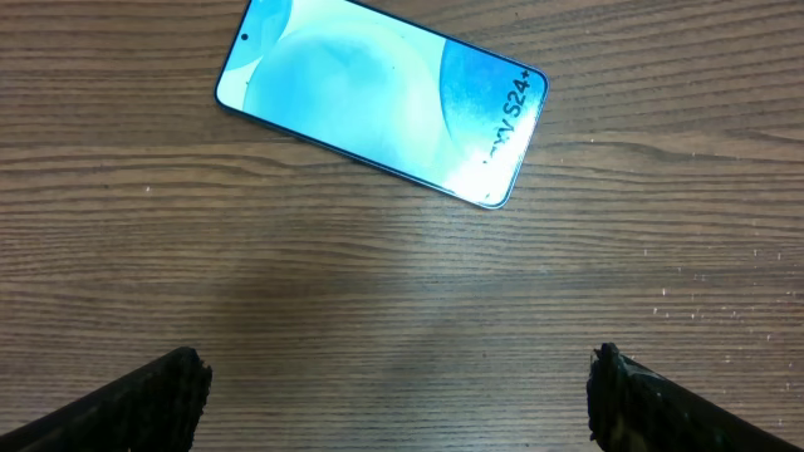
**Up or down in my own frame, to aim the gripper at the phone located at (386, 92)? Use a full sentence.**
In the end effector's frame, pointing straight at the phone located at (386, 92) requires the gripper to move up.

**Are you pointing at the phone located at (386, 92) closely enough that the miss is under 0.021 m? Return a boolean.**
False

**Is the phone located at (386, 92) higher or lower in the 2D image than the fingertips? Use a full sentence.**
The phone located at (386, 92) is higher in the 2D image.

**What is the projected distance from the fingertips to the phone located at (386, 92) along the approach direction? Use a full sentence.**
The approach-axis offset between the TCP and the phone located at (386, 92) is 0.142 m.

